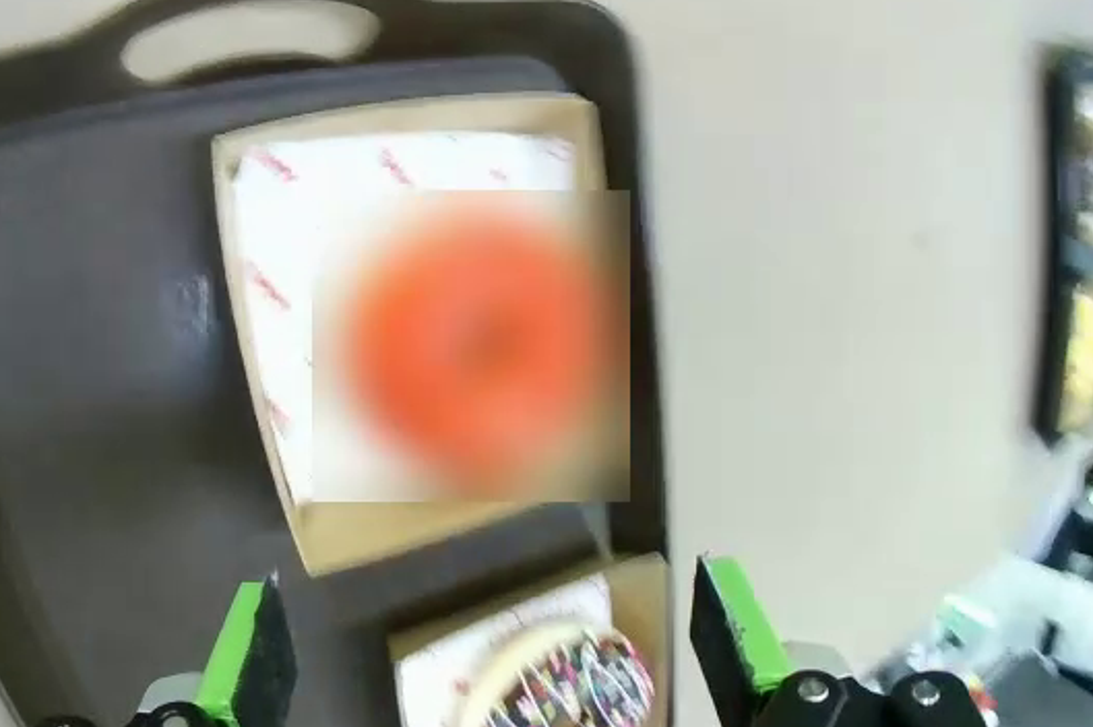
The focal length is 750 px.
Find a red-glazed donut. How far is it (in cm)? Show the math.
Pixel: (478, 321)
Edges: (401, 443), (557, 234)
Apparent span = √((557 − 401)² + (443 − 234)²) = 261 px
Physical span ≈ 9.1 cm
Depth = focal length × physical span / apparent span = 750 × 9.1 / 261 = 26.1 cm
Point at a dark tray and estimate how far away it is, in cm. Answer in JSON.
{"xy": [60, 383], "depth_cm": 22.1}
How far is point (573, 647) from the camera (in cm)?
30.6
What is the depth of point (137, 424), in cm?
23.7
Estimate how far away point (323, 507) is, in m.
0.250
